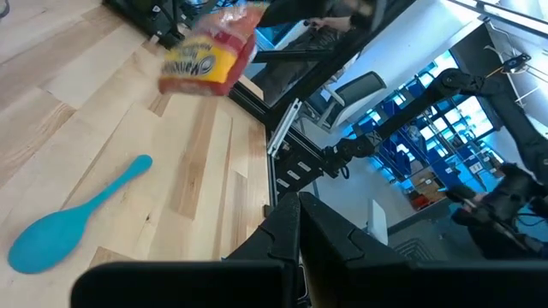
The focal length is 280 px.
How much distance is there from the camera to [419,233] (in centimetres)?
124.8

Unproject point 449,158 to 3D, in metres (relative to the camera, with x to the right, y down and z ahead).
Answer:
(2.676, 0.030, 4.257)

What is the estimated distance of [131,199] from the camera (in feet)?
1.012

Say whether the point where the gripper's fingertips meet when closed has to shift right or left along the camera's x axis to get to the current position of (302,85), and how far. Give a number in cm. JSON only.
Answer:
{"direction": "right", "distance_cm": 5.2}

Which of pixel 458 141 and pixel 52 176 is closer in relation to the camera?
pixel 52 176

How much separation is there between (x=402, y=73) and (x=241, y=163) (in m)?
3.583

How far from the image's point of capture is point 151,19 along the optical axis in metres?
0.543

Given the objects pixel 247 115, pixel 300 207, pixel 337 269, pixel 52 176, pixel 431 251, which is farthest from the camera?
pixel 431 251

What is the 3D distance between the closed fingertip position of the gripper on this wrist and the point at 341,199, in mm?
3108

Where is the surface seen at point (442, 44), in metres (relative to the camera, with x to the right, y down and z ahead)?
(2.025, -1.364, 3.347)

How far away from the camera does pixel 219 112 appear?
578mm

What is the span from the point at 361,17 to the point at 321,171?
0.552 meters

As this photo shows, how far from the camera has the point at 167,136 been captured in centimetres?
41.5

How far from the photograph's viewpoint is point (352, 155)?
2.572 ft

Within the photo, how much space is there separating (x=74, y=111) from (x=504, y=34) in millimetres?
4852

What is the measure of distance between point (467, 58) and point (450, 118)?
0.853 m

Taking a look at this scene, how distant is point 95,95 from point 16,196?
17.4cm

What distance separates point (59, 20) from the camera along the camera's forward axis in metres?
0.396

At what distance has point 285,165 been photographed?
779 mm

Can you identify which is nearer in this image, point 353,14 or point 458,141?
point 353,14

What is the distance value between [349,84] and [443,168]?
8.358 feet

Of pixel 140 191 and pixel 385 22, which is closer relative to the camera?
pixel 140 191

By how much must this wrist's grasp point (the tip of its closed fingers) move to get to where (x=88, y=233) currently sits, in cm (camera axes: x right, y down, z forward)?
(-18.3, 5.2, 14.5)

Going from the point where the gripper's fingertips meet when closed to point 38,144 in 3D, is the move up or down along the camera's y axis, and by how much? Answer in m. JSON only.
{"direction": "up", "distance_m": 0.031}

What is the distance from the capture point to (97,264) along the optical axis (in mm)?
245

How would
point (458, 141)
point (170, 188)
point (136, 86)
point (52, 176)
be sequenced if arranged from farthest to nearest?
point (458, 141), point (136, 86), point (170, 188), point (52, 176)

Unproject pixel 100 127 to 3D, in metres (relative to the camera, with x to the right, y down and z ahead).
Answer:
(-0.214, -0.035, 0.336)
